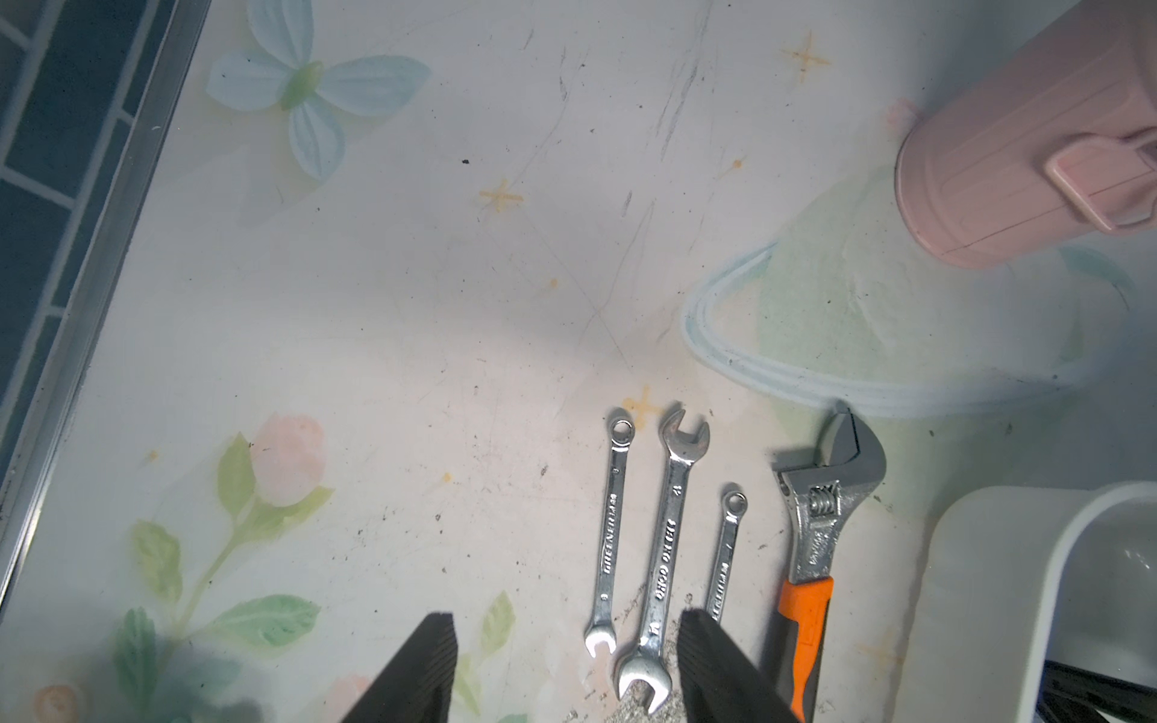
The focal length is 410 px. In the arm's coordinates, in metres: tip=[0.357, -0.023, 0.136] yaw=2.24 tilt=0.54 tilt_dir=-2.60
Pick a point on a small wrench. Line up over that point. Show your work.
Small wrench: at (640, 666)
Spot straight below the gripper: (551, 495)
Gap right in the image ≈ 0.048 m
Gap up in the image ≈ -0.085 m
Image right, in the arm's axes = (cos(yaw), sin(yaw)) = (cos(2.24), sin(2.24)) = (-0.620, 0.784)
Image up, in the arm's axes = (-sin(yaw), cos(yaw)) = (-0.784, -0.620)
Move = gap right * image right + gap up * image up = 0.048 * (-0.620, 0.784) + (-0.085) * (-0.784, -0.620) = (0.037, 0.090) m
Target = tip + move = (0.357, -0.023) + (0.037, 0.090) = (0.394, 0.067) m
Distance to move = sqrt(0.037^2 + 0.090^2) = 0.097 m
Lined up to begin with (within 0.02 m)? 0.097 >= 0.02, so no
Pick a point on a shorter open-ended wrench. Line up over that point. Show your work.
Shorter open-ended wrench: at (733, 500)
Spot straight below the gripper: (551, 495)
Gap right in the image ≈ 0.101 m
Gap up in the image ≈ -0.005 m
Image right, in the arm's axes = (cos(yaw), sin(yaw)) = (cos(2.24), sin(2.24)) = (-0.620, 0.784)
Image up, in the arm's axes = (-sin(yaw), cos(yaw)) = (-0.784, -0.620)
Move = gap right * image right + gap up * image up = 0.101 * (-0.620, 0.784) + (-0.005) * (-0.784, -0.620) = (-0.059, 0.082) m
Target = tip + move = (0.357, -0.023) + (-0.059, 0.082) = (0.298, 0.059) m
Distance to move = sqrt((-0.059)^2 + 0.082^2) = 0.101 m
Lined up to begin with (within 0.02 m)? 0.101 >= 0.02, so no
